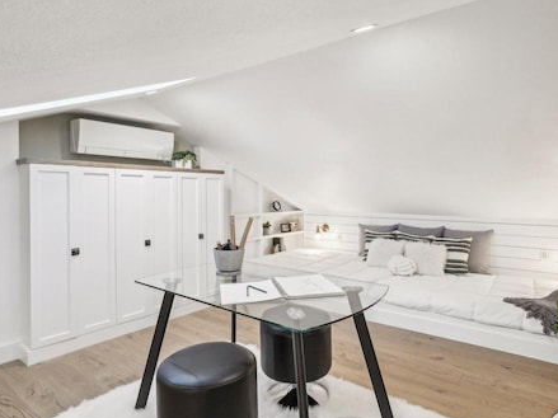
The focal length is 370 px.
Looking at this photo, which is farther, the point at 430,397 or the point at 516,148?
the point at 516,148

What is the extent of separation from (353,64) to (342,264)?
239 centimetres

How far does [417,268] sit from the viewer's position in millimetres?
3813

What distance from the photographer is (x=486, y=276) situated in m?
3.68

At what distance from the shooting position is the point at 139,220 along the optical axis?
3.61m

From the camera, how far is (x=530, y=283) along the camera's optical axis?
3.44 meters

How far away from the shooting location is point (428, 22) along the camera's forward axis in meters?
2.12

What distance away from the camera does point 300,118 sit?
3459mm

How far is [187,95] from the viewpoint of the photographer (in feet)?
11.9

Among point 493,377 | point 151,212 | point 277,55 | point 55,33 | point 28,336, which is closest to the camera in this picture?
point 55,33

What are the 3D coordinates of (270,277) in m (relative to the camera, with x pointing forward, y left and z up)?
(2.27, 0.05, -0.41)

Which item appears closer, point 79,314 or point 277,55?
point 277,55

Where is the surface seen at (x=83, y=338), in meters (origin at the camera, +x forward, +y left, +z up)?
(3.23, 1.63, -1.09)

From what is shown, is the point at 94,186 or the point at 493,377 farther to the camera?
the point at 94,186

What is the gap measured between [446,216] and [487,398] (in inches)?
92.2

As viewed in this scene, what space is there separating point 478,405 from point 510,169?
200 centimetres

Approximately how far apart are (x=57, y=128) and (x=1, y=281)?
1.38m

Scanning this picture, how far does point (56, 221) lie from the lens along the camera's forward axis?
308 cm

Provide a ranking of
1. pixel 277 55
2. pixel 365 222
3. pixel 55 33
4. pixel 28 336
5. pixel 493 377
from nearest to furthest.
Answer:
pixel 55 33
pixel 277 55
pixel 493 377
pixel 28 336
pixel 365 222

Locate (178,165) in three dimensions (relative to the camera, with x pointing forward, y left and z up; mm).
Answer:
(4086, 1077, 471)

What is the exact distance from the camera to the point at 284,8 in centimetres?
116

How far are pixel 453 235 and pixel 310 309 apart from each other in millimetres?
2857

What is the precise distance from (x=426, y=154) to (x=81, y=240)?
3122 mm
